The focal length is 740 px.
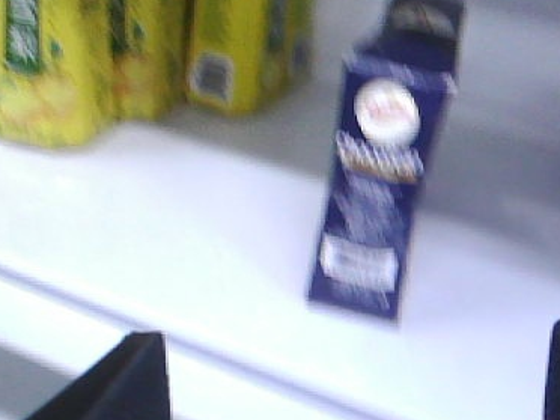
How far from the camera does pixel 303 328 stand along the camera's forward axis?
0.331m

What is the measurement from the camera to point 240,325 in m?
0.329

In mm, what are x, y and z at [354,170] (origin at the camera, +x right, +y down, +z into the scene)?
(30, -16, 293)

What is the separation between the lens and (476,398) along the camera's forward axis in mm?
302

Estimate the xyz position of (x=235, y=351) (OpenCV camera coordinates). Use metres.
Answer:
(-0.018, 0.059, 0.315)

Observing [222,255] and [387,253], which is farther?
[222,255]

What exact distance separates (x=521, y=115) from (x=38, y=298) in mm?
377

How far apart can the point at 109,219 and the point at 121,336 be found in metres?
0.090

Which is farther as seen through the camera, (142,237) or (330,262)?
(142,237)

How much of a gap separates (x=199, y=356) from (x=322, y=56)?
35.4 cm

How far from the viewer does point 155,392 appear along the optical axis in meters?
0.111

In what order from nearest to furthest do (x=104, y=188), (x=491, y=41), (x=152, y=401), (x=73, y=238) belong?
(x=152, y=401), (x=73, y=238), (x=104, y=188), (x=491, y=41)

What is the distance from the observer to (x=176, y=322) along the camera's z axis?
1.076ft

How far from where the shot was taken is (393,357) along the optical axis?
31.9 centimetres

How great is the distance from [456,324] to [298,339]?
0.077 m

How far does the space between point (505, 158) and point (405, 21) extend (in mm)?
235

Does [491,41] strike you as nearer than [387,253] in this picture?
No

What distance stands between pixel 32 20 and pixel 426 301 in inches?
9.77

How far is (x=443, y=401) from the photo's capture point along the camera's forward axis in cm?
29.9

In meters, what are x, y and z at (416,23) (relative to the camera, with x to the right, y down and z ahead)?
(0.062, -0.085, 0.333)

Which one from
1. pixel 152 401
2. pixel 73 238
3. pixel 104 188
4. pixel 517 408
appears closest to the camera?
pixel 152 401

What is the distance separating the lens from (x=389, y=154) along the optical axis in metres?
0.284

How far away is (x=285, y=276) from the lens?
0.366m
